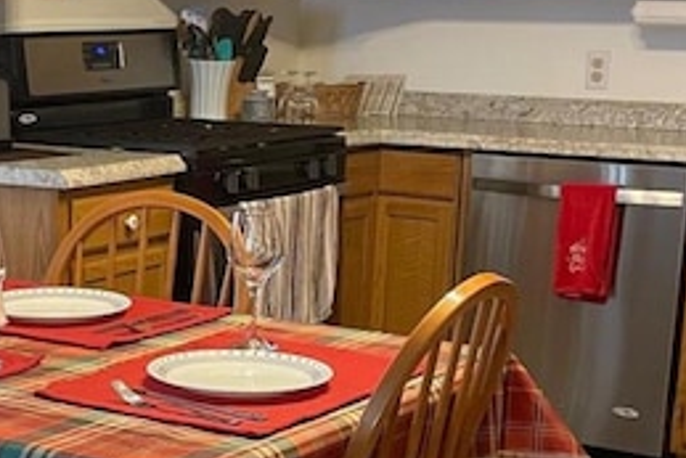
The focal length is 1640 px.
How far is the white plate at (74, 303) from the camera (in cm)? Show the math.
Opposite edges: (2, 305), (131, 305)
True size ≈ 22.4 cm
Size in pixels = 131 − 2 = 129 px
Distance from the camera = focal length × true size ÷ size in pixels = 1640 × 22.4 ÷ 129 = 284.8 cm
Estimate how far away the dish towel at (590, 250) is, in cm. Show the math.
Opposite edges: (591, 182), (582, 303)
True size ≈ 34.7 cm
Size in pixels = √((591 − 582)² + (303 − 182)²) = 121 px
Distance from the camera = focal length × true size ÷ size in pixels = 1640 × 34.7 ÷ 121 = 470.3 cm
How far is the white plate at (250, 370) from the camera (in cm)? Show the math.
Opposite edges: (150, 380), (331, 367)
True size ≈ 26.3 cm
Size in pixels = √((331 − 150)² + (380 − 367)²) = 181 px
Distance from the camera = focal length × true size ÷ size in pixels = 1640 × 26.3 ÷ 181 = 238.3 cm
